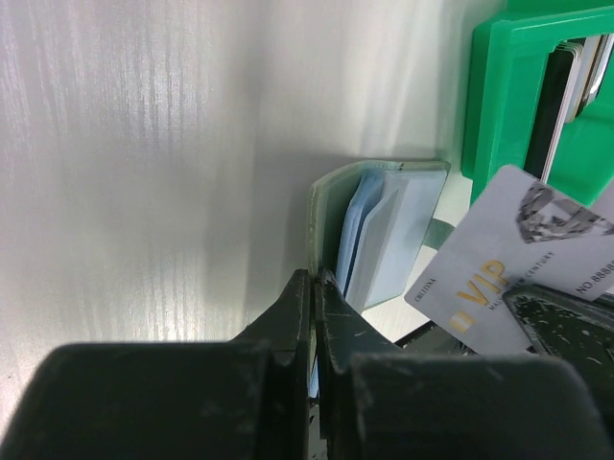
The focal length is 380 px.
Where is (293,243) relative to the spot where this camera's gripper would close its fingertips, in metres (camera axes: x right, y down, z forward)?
(-0.010, -0.013, 0.032)

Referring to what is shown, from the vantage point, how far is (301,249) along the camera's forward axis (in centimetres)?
18.7

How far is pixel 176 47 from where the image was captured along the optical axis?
4.32 inches

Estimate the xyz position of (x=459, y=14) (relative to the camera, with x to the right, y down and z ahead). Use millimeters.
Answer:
(77, -113, 194)

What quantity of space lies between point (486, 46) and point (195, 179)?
17.2 centimetres

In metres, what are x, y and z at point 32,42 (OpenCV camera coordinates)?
(-0.066, -0.045, 0.088)

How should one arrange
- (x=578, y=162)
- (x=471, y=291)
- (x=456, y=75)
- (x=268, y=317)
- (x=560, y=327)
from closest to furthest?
(x=268, y=317) < (x=560, y=327) < (x=471, y=291) < (x=456, y=75) < (x=578, y=162)

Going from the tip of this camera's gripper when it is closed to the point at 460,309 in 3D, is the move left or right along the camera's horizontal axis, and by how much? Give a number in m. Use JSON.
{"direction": "right", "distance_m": 0.066}

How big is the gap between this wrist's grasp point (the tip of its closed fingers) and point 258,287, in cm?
3.9

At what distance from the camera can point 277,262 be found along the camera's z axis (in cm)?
17.9

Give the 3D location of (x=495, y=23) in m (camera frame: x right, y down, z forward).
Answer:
(0.089, -0.100, 0.179)

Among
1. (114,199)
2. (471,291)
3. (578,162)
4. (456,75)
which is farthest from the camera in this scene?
(578,162)

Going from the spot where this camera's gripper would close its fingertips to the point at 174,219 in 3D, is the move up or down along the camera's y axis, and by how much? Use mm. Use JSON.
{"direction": "up", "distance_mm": 23}

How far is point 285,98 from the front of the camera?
14.3 centimetres

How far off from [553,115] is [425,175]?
73 millimetres

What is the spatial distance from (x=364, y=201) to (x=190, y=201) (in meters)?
0.07

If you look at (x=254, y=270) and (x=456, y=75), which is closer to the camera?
(x=254, y=270)

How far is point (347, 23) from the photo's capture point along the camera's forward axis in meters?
0.15

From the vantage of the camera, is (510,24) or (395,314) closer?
(510,24)

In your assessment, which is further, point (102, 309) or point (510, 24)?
point (510, 24)

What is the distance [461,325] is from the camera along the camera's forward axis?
170mm

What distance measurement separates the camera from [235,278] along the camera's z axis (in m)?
0.17

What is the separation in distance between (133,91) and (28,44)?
0.03m

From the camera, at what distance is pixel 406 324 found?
0.32 meters

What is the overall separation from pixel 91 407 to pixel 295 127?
134 mm

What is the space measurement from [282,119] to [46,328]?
0.11m

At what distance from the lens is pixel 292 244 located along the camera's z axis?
0.18 metres
